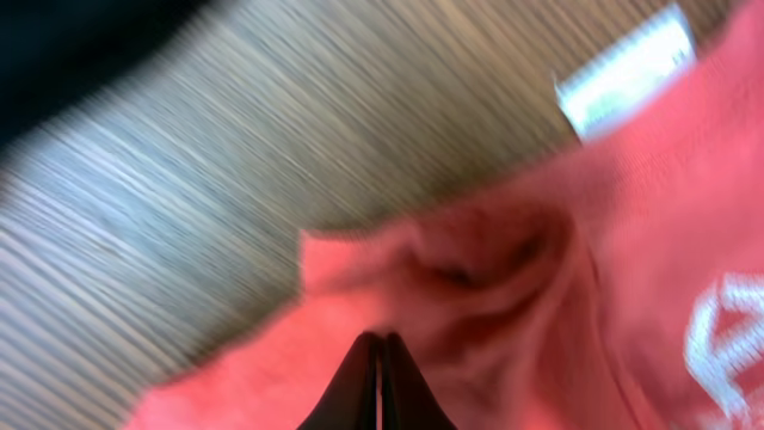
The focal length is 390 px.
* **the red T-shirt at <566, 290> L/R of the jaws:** Right.
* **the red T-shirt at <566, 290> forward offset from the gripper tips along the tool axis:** 22 millimeters.
